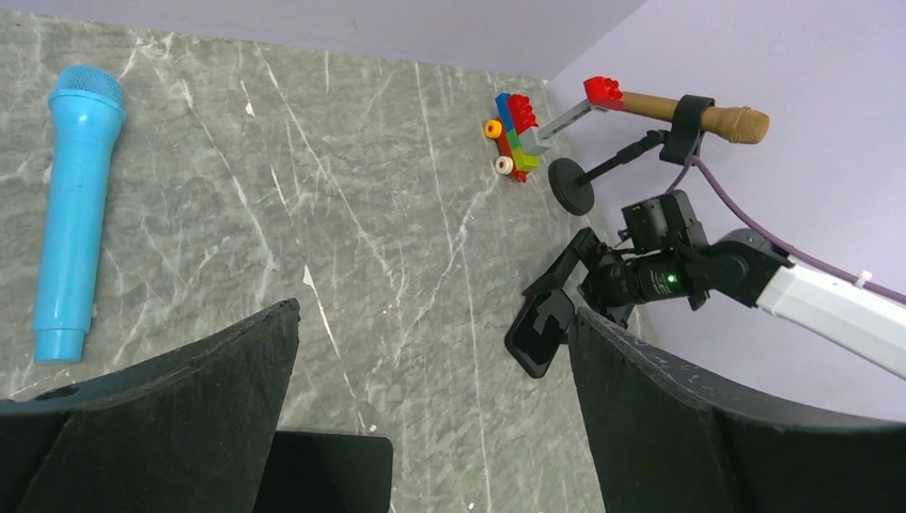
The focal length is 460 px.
Aligning the TCP with the blue toy microphone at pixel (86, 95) requires a shift to the left.
Along the gripper's pointing direction, the blue toy microphone lies ahead of the fingertips by 241 mm.
